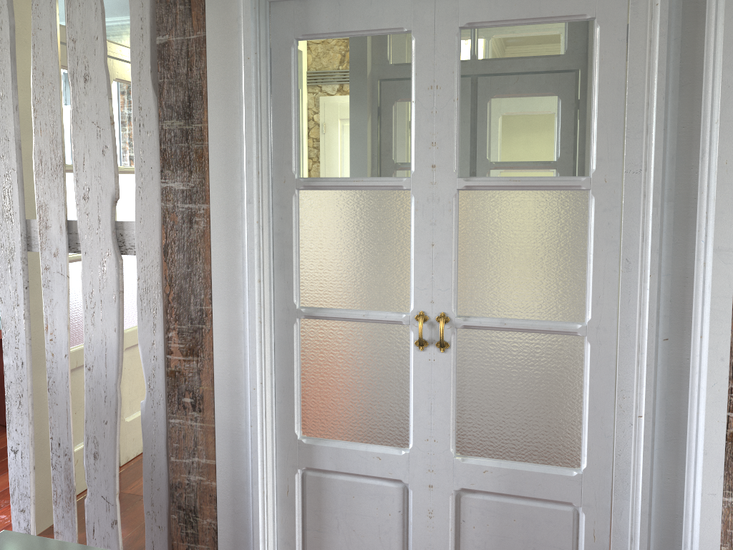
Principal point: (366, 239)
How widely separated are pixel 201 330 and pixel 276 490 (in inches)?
23.1

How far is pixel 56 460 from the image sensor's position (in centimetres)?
235

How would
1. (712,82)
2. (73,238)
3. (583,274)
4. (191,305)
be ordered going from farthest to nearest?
1. (73,238)
2. (191,305)
3. (583,274)
4. (712,82)

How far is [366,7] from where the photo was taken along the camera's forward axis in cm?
188

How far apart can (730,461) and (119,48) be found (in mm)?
3217

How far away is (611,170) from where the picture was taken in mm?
1726

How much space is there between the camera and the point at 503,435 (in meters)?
1.89

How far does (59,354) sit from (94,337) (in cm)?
17

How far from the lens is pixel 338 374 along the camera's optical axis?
2.02 m

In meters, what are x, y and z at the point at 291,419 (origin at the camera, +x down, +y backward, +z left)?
(0.59, -2.06, 0.24)

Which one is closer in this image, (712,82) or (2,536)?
(2,536)

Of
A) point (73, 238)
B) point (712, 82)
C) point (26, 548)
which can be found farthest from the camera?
point (73, 238)

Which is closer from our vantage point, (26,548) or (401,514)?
(26,548)

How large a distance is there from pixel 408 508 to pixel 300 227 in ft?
3.12

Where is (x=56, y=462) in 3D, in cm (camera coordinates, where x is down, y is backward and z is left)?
(83, -235, 115)

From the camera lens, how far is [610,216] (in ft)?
5.70

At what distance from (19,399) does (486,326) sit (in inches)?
69.5

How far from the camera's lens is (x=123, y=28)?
3.38 metres

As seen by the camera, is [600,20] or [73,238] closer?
[600,20]

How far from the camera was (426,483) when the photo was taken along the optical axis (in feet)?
6.41

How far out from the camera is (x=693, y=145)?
5.33 ft

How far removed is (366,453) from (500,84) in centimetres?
119

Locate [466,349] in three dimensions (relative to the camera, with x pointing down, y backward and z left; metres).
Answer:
(0.33, -1.90, -0.30)
